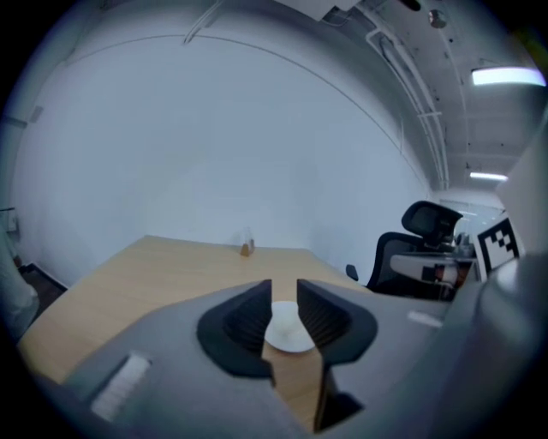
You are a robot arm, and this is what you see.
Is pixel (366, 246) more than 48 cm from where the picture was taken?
Yes.
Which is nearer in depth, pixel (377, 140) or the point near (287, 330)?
The point near (287, 330) is nearer the lens.
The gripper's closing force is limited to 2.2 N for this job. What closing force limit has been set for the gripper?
The gripper's closing force is limited to 2.2 N.
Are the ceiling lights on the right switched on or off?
Switched on
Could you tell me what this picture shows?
A fisheye view from a gripper with dark ribbed fingers looks over a light wooden table with a small brownish object near its far edge, with a white wall behind and a black office chair to the right.
